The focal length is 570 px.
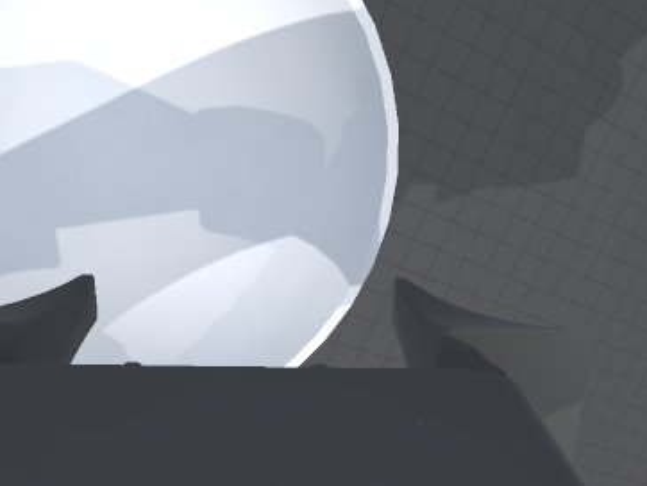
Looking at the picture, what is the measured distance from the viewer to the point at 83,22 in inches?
5.94

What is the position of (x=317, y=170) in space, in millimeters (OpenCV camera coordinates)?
(-2, -22, 169)

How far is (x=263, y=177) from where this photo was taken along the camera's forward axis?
0.176 m

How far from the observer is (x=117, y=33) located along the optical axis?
0.507ft

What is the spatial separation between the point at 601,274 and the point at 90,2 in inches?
8.49

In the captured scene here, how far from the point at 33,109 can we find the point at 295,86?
75 mm

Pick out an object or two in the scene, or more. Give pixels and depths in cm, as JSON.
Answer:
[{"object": "bowl", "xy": [59, 97], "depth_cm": 15.5}]

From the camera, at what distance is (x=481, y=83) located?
20.0cm

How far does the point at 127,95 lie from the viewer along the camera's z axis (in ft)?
0.528

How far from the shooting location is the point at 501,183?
21.5cm

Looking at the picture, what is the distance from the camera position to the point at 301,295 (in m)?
0.168

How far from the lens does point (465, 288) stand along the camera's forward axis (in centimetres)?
22.4

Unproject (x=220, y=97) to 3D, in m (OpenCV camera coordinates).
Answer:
(-0.031, -0.044, 0.169)

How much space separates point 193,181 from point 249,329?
0.160 feet
